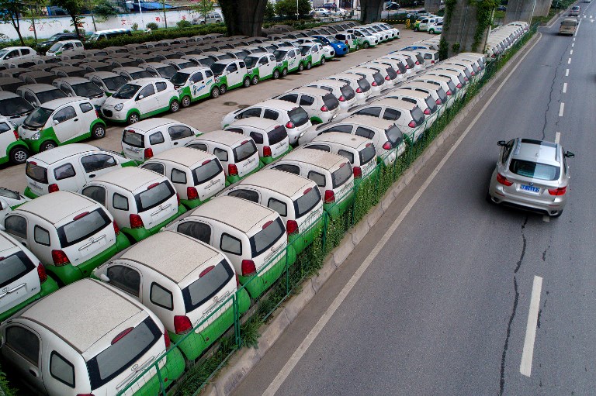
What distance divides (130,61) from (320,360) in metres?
21.8

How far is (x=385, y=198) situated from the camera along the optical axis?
10484mm

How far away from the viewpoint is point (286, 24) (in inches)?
2162

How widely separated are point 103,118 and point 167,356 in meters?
14.0

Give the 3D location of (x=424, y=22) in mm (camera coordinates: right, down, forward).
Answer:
(15999, -22212, 50062)

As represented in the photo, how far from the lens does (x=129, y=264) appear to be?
18.8 feet

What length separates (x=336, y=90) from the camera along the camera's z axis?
627 inches

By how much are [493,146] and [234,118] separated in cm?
940

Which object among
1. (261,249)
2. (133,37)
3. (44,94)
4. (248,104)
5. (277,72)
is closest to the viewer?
(261,249)

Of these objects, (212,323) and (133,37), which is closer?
(212,323)

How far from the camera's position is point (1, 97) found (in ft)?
47.3

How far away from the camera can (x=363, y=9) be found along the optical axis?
53156 mm

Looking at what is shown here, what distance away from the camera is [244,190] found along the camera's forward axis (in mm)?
7934

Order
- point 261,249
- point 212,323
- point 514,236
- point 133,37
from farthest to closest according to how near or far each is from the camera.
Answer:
point 133,37 → point 514,236 → point 261,249 → point 212,323

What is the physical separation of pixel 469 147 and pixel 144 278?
1248cm

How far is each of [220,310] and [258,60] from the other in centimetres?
1991

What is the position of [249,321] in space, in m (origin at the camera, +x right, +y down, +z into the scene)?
(-0.77, 1.95, 6.28)

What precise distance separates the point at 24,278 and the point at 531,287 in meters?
9.00

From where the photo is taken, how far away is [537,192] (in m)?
9.29

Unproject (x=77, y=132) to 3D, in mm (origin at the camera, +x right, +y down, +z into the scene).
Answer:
(-7831, -2320, 14133)

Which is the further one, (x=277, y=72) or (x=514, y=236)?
(x=277, y=72)

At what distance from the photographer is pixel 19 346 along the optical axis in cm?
479

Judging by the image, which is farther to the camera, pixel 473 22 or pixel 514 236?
pixel 473 22
